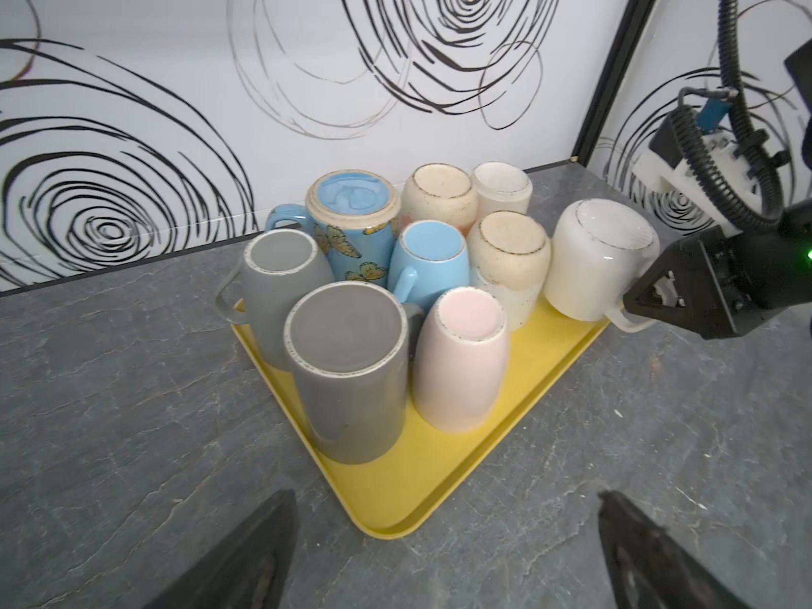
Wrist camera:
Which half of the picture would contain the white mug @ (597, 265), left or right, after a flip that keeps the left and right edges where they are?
right
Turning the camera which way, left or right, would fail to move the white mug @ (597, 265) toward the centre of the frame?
left
